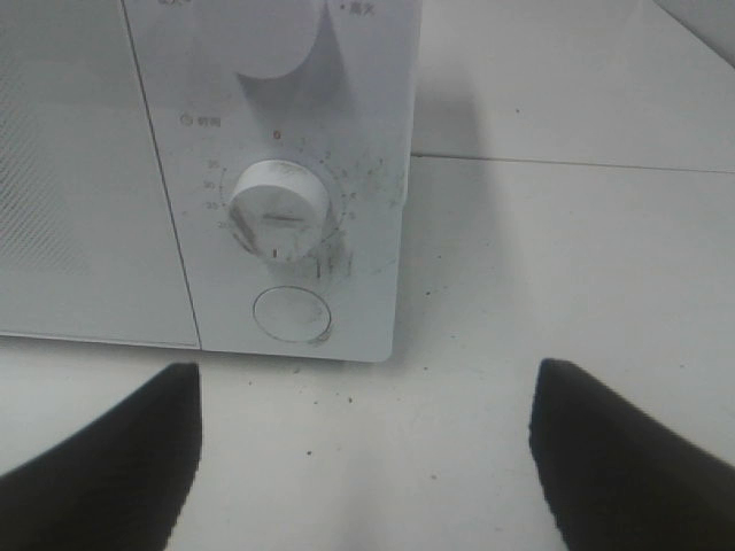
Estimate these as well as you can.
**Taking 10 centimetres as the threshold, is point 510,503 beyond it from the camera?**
yes

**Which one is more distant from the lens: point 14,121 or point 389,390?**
point 389,390

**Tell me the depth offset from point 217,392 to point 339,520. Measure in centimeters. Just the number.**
-5.0

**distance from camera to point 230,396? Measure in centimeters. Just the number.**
28.2

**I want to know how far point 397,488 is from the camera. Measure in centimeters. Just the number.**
24.6

